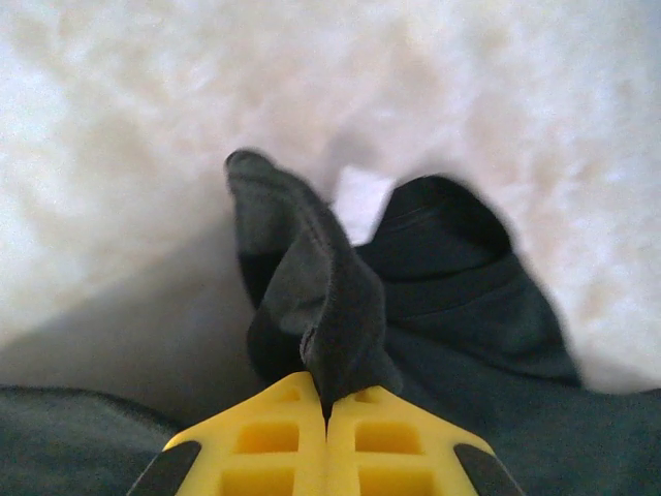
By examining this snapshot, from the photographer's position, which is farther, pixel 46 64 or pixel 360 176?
pixel 360 176

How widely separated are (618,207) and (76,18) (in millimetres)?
436

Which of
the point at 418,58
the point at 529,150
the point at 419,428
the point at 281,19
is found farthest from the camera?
the point at 529,150

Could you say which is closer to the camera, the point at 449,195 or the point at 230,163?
the point at 230,163

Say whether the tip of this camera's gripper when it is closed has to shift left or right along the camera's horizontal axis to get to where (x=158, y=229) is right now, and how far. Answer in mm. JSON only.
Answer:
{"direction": "left", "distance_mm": 78}

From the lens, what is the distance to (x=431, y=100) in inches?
10.38

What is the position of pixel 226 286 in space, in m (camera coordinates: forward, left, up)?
(0.206, 0.049, -0.018)

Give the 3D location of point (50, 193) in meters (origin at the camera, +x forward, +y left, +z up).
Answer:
(0.169, 0.115, 0.024)

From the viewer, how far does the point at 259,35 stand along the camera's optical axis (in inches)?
8.20

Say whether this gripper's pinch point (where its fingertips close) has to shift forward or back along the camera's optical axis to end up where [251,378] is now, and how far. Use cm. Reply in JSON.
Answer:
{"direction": "forward", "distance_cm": 11.9}

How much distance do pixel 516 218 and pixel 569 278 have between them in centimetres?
8.7

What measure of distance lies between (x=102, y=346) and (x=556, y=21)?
39.0 cm

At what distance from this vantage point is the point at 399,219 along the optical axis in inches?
9.51

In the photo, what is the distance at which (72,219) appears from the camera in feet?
0.568

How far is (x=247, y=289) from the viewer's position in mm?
206

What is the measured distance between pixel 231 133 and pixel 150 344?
110mm

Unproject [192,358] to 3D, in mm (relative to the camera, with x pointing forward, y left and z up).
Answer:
(199, 64, -52)

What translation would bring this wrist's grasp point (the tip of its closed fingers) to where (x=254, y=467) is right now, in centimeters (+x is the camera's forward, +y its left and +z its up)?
(-3.6, 1.1, 0.3)

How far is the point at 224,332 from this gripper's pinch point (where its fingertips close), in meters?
0.124

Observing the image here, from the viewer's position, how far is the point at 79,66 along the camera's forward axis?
6.75 inches

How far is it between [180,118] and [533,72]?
0.269m

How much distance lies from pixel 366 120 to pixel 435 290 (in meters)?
0.112

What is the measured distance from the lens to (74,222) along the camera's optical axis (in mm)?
174

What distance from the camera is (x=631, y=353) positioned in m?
0.400

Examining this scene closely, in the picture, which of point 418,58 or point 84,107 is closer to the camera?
point 84,107

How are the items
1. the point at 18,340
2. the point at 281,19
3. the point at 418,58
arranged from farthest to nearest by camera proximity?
the point at 418,58, the point at 281,19, the point at 18,340

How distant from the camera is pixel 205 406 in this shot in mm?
202
